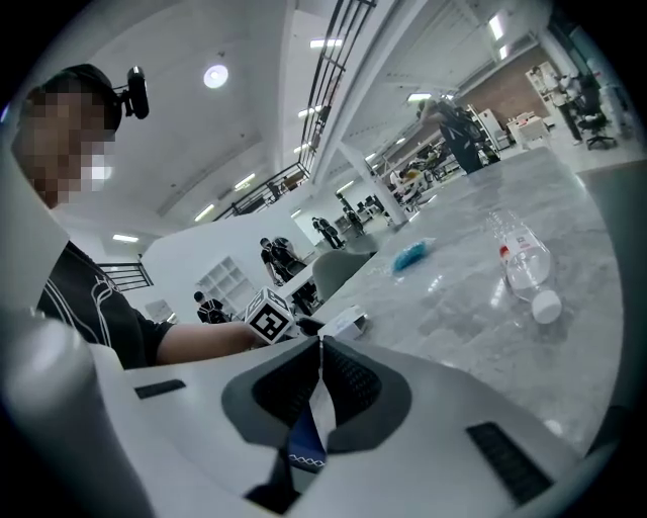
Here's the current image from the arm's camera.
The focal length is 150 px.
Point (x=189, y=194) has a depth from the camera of 478.5 cm.
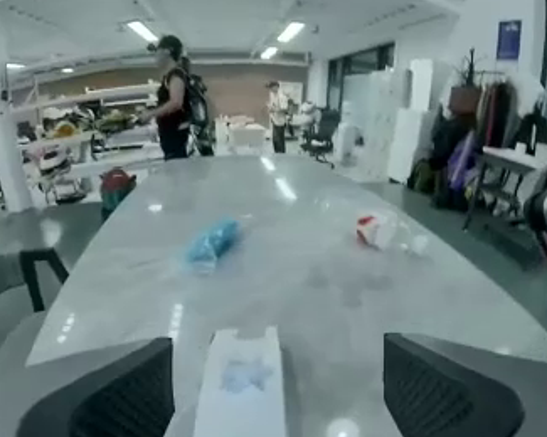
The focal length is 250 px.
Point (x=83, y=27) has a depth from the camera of 304.7 cm.
